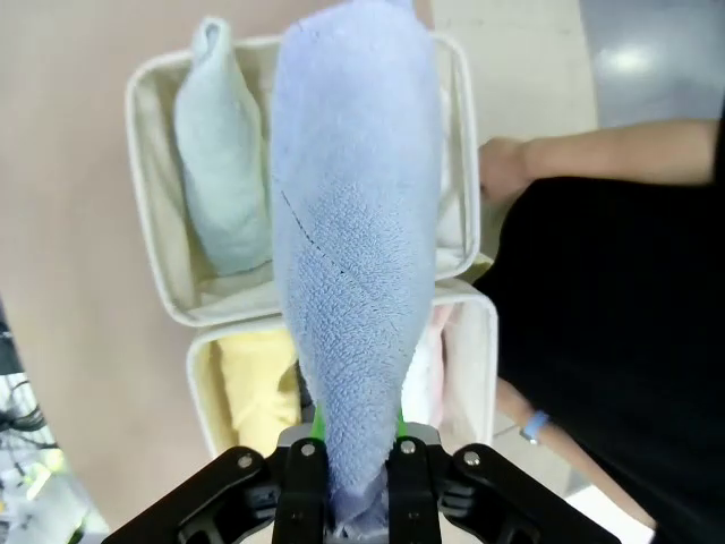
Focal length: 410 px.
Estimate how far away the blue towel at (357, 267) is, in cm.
14.1
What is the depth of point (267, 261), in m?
0.434
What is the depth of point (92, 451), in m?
0.461
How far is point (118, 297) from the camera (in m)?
0.420
